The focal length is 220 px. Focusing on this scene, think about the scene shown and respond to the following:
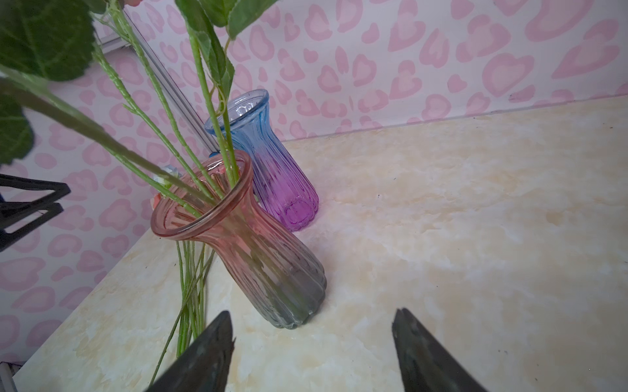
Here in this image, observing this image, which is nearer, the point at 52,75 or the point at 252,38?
the point at 52,75

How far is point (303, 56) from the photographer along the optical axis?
1.751ft

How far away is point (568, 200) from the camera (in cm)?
28.1

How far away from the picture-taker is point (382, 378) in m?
0.23

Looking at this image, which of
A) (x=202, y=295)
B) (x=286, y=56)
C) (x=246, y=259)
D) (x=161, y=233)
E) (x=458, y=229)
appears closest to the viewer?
(x=161, y=233)

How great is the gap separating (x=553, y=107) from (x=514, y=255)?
1.019ft

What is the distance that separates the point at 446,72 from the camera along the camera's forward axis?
449 mm

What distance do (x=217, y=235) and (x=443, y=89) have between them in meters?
0.52

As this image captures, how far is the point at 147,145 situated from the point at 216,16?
73.4cm

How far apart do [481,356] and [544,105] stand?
0.47 meters

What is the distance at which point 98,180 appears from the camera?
616mm

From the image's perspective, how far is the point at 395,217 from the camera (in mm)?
360

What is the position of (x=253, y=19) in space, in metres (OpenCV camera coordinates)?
(-0.041, -0.116, 0.153)

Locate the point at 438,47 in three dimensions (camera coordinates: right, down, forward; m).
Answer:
(0.248, -0.271, 0.427)

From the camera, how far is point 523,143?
1.192ft

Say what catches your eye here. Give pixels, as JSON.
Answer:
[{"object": "pink-to-grey ribbed glass vase", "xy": [238, 238]}]

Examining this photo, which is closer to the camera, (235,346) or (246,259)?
(246,259)

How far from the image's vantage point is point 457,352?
22.6 cm
